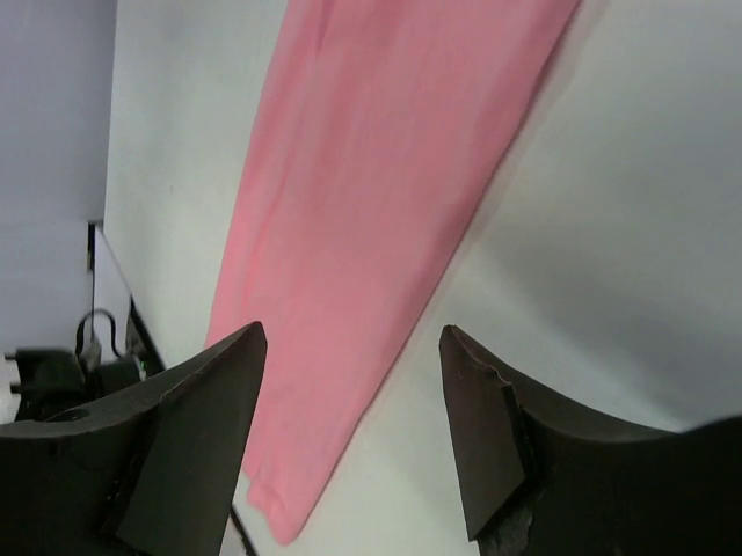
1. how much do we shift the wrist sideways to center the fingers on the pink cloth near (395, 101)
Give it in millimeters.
18 millimeters right.
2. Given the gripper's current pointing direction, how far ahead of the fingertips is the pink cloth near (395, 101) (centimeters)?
~13.4 centimeters.
